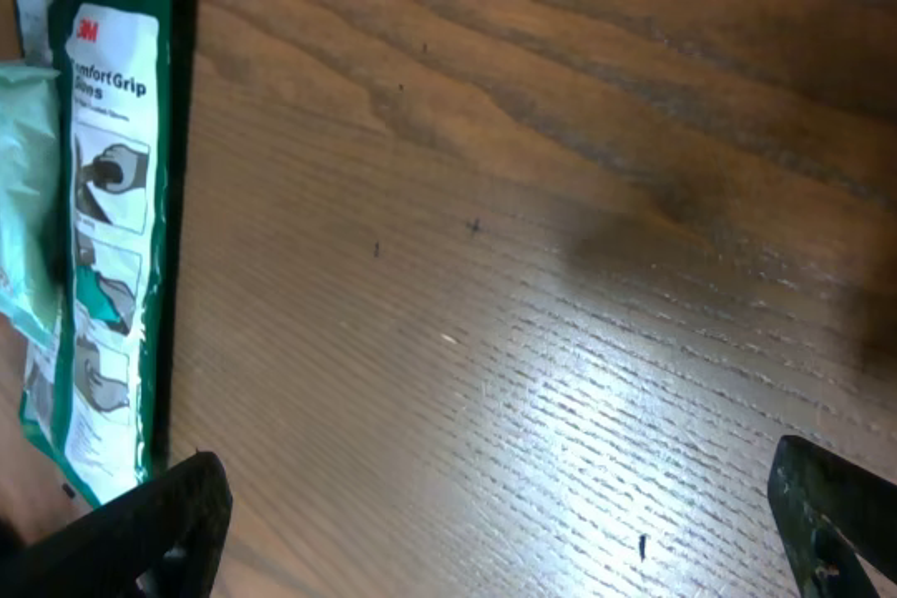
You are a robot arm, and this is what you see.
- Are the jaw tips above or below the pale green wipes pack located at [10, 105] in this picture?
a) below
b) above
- a
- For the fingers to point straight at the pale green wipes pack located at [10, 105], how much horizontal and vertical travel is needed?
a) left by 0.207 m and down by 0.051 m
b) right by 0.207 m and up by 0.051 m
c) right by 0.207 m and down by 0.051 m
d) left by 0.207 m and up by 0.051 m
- d
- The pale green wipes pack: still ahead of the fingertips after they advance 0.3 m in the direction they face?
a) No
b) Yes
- a
